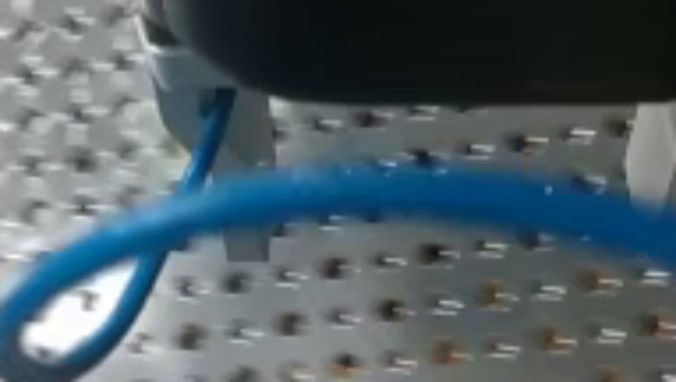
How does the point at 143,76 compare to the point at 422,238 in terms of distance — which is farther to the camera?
the point at 143,76

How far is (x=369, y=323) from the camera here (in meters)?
0.297

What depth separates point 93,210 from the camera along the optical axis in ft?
1.038

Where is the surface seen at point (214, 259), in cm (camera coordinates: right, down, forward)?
(-3.5, 2.0, 30.6)

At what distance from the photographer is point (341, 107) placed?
12.26 inches

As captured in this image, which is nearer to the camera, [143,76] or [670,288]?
[670,288]

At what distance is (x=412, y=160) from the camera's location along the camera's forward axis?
0.306m

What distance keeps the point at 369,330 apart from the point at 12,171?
117 mm

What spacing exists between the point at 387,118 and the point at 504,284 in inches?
2.29

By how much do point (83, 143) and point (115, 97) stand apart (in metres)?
0.017

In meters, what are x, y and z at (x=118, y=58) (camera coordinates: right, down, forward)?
(-0.066, -0.040, 0.326)

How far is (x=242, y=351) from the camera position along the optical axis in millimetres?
300

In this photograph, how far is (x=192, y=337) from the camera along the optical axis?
1.003ft

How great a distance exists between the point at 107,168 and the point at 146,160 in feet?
0.038

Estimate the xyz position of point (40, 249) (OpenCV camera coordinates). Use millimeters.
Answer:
(-86, 17, 314)

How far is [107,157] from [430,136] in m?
0.095

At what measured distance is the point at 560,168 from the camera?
30.0cm

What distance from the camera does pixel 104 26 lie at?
1.072 ft

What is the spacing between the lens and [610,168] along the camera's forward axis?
11.73 inches

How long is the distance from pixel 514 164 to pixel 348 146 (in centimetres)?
4.8
